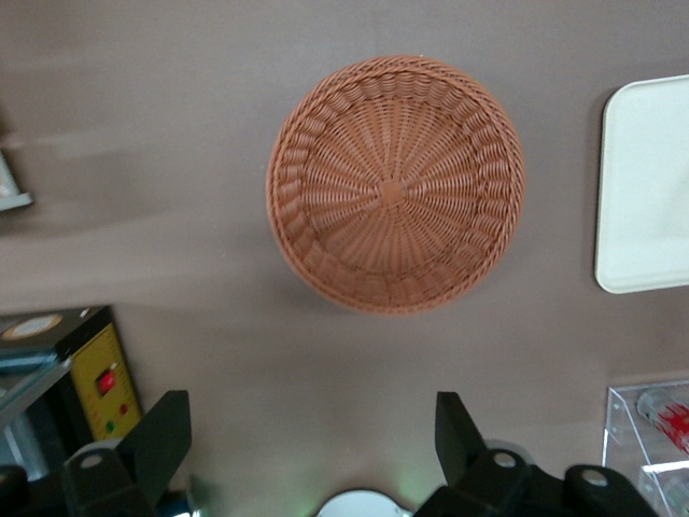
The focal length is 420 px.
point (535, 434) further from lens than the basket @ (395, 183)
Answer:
Yes.
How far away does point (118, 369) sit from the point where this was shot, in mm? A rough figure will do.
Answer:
565
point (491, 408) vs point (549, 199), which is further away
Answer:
point (491, 408)
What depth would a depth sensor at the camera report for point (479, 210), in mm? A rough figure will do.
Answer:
512
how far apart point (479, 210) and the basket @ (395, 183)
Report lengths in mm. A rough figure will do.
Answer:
108
